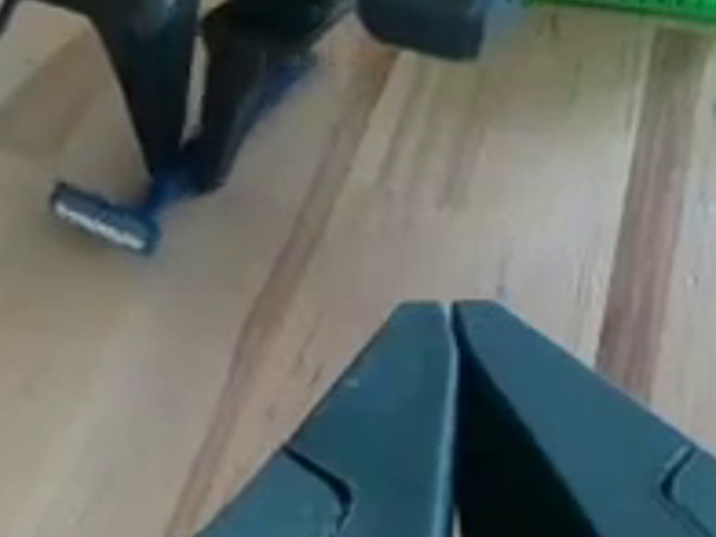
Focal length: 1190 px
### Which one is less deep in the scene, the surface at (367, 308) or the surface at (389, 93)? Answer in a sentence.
The surface at (367, 308) is nearer the lens.

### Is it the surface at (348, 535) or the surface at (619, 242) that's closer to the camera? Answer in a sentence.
The surface at (348, 535) is in front.

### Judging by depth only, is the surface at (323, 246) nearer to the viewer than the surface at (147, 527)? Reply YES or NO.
NO.

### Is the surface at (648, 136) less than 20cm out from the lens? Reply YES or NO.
NO.

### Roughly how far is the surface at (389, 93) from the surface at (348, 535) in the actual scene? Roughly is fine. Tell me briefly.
Around 36cm, point to point.

